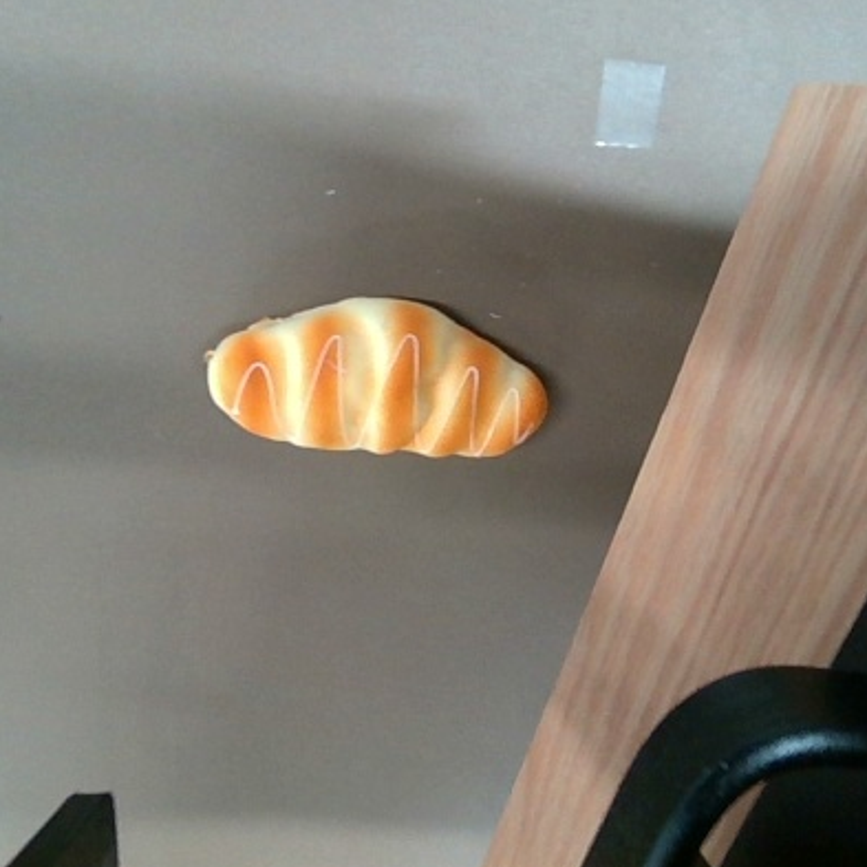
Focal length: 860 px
orange striped bread-shaped toy in frame:
Y
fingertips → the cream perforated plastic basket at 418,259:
Not in this picture
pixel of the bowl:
No bowl visible
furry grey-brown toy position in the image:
No furry grey-brown toy in this image
